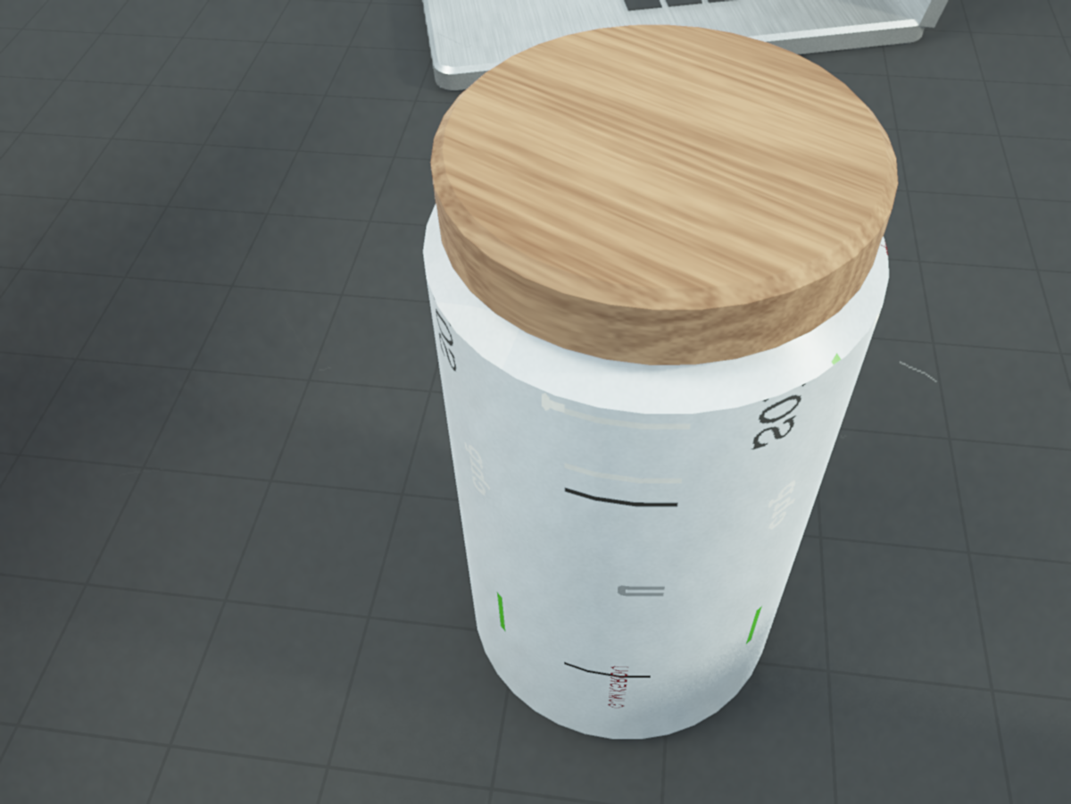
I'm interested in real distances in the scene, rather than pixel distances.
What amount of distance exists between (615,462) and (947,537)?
0.167 metres

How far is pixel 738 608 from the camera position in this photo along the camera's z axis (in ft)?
0.648

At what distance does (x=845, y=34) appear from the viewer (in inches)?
17.16

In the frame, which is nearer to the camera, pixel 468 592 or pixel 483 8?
pixel 468 592

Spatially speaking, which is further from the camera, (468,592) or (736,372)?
(468,592)

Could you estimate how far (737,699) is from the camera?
24.9 cm

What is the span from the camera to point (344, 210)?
1.242 ft

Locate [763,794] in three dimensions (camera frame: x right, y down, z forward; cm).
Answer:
(5.5, 9.4, 23.3)

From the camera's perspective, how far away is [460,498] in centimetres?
20.6

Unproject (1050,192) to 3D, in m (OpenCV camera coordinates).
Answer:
(0.199, -0.081, 0.376)

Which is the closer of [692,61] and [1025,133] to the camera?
[692,61]

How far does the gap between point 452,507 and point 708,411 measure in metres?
0.158

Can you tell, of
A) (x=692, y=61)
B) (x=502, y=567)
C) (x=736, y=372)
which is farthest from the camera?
(x=502, y=567)

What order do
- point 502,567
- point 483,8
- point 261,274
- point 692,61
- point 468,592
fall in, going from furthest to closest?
point 483,8
point 261,274
point 468,592
point 502,567
point 692,61

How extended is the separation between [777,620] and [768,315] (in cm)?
15.1

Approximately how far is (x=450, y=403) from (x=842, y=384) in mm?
68

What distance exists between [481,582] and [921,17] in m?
0.356

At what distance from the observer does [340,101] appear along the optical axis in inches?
16.82

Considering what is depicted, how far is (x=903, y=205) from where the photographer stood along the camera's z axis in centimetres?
37.3

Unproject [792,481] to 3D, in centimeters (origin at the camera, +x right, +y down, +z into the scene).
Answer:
(4.4, 1.4, 16.8)

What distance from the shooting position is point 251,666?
257 mm

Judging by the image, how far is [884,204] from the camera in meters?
0.141

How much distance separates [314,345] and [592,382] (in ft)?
0.682
